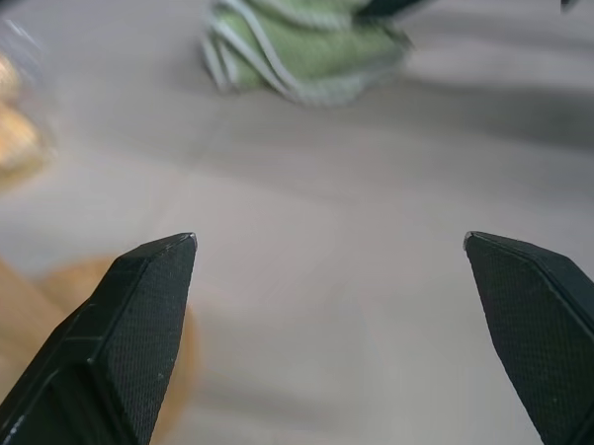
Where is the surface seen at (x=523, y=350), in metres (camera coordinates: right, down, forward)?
(0.044, 0.025, 0.075)

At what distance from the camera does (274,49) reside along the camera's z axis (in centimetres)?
35.4

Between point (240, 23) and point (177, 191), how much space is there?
176 mm

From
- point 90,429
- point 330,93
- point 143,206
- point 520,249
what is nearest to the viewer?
point 90,429

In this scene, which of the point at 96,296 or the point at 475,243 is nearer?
the point at 96,296

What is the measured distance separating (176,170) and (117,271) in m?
0.24

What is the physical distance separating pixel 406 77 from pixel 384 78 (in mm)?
20

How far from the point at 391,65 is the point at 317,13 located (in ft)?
0.28

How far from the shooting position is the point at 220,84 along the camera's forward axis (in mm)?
374

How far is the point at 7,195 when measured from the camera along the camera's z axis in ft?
0.97

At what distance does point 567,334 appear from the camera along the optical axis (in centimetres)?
6.3

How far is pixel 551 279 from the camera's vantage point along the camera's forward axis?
68 millimetres

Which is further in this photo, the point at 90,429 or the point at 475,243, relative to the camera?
the point at 475,243

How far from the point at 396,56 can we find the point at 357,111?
8.8cm

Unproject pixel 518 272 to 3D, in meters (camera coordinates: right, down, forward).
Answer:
(0.044, 0.010, 0.077)

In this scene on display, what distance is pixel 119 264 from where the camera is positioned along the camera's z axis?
74mm

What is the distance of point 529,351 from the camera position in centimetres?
7.3

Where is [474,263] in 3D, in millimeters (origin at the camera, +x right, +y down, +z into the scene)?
(44, 10, 96)

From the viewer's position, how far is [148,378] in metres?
0.07

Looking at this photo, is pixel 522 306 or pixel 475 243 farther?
pixel 475 243

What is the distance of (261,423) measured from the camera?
18.2 cm

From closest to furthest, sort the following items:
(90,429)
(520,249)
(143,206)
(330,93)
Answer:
(90,429) → (520,249) → (143,206) → (330,93)
